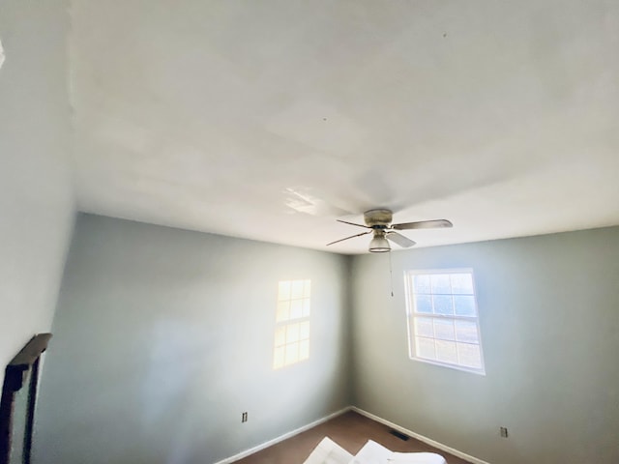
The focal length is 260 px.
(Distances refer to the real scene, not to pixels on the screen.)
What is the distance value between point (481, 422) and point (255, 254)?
3.72 m

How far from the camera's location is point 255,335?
3.67m

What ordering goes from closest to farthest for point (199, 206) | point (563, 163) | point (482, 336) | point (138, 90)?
1. point (138, 90)
2. point (563, 163)
3. point (199, 206)
4. point (482, 336)

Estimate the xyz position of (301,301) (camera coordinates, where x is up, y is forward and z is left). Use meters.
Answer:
(-1.17, 4.38, 0.14)

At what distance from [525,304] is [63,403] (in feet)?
16.5

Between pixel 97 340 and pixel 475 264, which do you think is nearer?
pixel 97 340

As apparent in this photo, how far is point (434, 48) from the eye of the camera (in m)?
0.81

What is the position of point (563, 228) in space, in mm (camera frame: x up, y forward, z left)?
(38, 2941, -2874)

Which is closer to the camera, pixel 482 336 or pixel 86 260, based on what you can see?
pixel 86 260

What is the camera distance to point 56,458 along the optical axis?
226cm

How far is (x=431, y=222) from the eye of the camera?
1.98 metres

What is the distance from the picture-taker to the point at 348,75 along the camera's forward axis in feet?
3.01

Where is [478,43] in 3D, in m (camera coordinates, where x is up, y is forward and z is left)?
(0.57, 0.79, -0.51)

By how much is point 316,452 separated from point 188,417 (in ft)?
4.87

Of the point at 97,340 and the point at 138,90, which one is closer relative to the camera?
the point at 138,90

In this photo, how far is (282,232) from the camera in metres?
3.27

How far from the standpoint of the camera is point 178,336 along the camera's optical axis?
118 inches

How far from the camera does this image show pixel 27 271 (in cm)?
103

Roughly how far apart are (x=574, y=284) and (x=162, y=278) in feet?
15.5

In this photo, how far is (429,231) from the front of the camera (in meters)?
3.16

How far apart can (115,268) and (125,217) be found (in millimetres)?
531

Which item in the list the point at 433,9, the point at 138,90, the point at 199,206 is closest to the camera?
the point at 433,9

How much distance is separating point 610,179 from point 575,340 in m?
2.26
